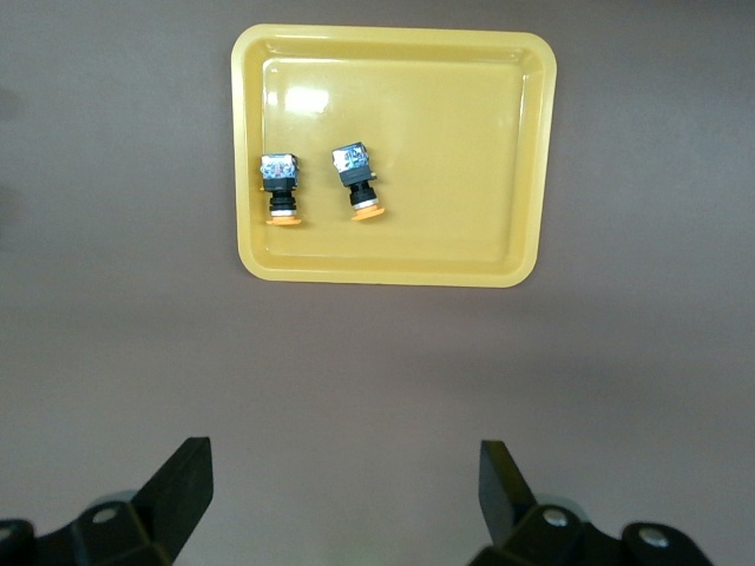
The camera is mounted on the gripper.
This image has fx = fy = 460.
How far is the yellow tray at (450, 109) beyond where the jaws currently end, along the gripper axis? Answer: Roughly 36.0 centimetres.
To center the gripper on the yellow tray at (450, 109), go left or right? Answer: right
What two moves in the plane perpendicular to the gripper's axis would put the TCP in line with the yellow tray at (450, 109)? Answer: Right 9.0 centimetres / up 21.2 centimetres.
